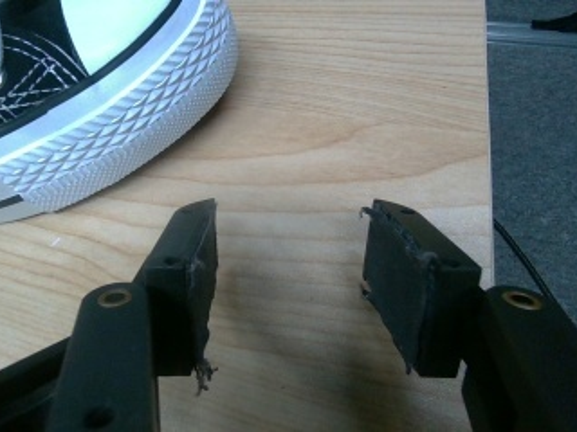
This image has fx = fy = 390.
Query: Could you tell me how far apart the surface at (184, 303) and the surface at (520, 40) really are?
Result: ~1298 millimetres
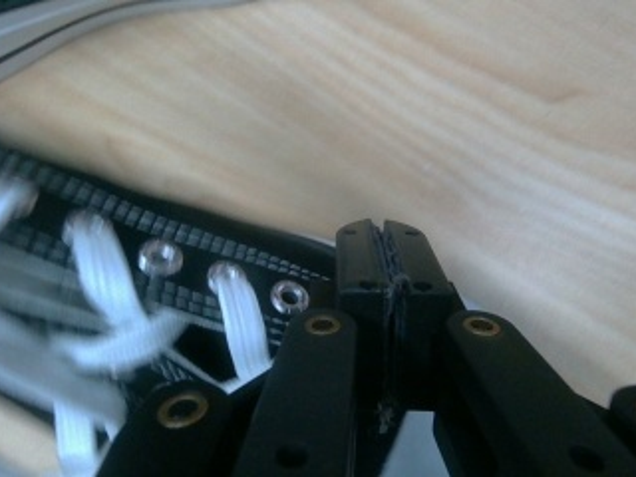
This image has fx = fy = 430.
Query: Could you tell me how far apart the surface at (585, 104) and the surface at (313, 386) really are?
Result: ~183 millimetres
